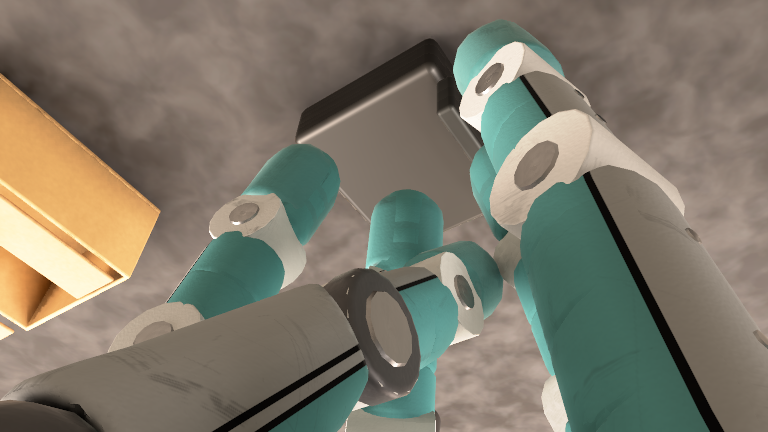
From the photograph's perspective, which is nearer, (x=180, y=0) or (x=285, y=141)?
(x=180, y=0)

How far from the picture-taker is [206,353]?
0.06m

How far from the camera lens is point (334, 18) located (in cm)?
52.6

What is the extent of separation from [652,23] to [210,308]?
0.49m

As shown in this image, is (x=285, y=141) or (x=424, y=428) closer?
(x=424, y=428)

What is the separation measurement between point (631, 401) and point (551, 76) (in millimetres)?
65

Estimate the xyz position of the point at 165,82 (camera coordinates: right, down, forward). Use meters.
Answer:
(-0.192, -0.117, 0.575)

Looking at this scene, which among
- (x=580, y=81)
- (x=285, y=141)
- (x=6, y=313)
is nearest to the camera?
(x=580, y=81)

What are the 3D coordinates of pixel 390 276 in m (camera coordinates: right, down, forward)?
(0.001, 0.009, 0.102)

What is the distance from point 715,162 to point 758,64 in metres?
0.10

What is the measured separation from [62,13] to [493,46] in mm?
522

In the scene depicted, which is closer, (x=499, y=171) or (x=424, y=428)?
(x=499, y=171)

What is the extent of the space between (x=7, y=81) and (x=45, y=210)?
124mm

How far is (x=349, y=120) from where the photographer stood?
0.53 meters

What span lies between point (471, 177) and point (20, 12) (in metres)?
0.53

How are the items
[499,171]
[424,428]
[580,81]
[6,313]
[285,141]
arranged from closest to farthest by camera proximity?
[499,171] → [424,428] → [580,81] → [285,141] → [6,313]

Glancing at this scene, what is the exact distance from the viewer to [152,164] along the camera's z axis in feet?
2.10

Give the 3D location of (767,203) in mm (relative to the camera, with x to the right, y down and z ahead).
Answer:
(367, -12, 627)

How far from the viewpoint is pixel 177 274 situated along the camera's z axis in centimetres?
74.5

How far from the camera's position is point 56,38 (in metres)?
0.55

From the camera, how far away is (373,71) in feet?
1.79

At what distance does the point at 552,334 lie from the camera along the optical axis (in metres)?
0.07

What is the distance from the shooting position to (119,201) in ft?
2.08
